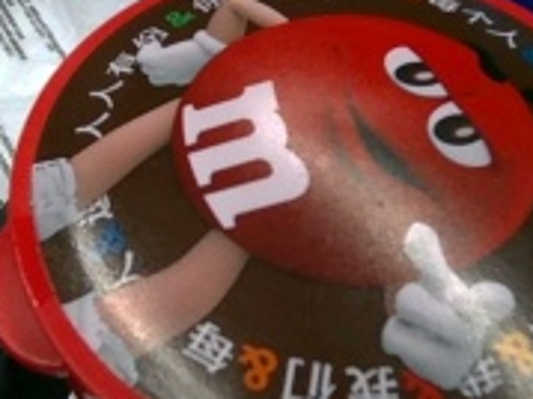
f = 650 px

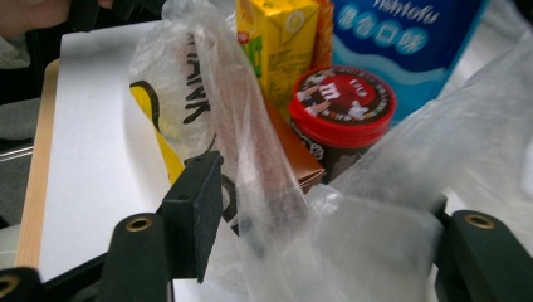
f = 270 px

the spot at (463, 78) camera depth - 12.3 inches
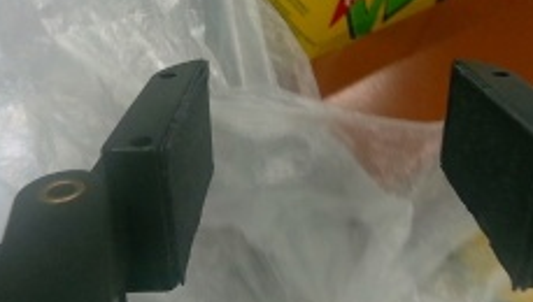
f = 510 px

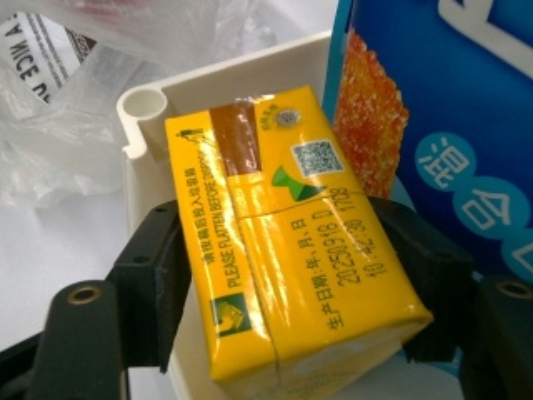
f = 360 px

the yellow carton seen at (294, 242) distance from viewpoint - 2.9 inches
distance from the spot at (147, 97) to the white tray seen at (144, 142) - 1.0 inches
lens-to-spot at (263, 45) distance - 11.0 inches
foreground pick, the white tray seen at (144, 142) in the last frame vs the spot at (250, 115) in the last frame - the spot at (250, 115) in the last frame
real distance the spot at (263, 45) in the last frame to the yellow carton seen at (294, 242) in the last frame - 9.5 inches
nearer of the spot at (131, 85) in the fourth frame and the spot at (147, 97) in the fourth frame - the spot at (147, 97) in the fourth frame
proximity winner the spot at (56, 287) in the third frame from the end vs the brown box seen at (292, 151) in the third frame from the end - the spot at (56, 287) in the third frame from the end
